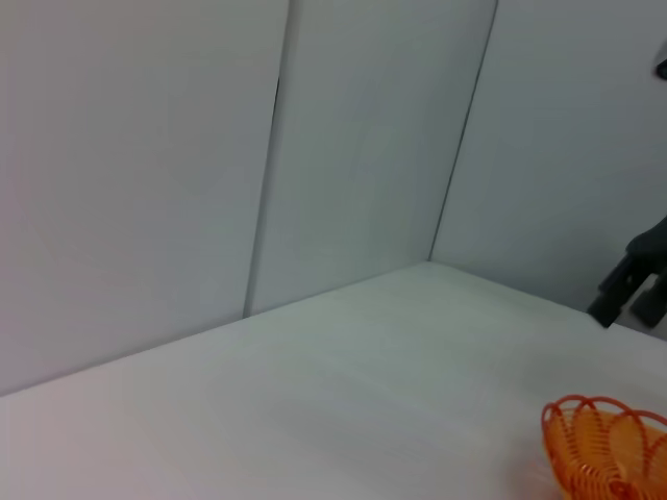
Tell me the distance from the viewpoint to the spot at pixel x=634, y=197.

Estimated at 79.5 centimeters.

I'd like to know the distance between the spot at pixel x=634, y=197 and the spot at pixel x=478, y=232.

It comes to 20.2 centimeters.

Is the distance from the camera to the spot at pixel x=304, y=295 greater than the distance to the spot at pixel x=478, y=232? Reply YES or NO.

NO

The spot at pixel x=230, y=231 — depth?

Somewhere near 54.8 centimeters.

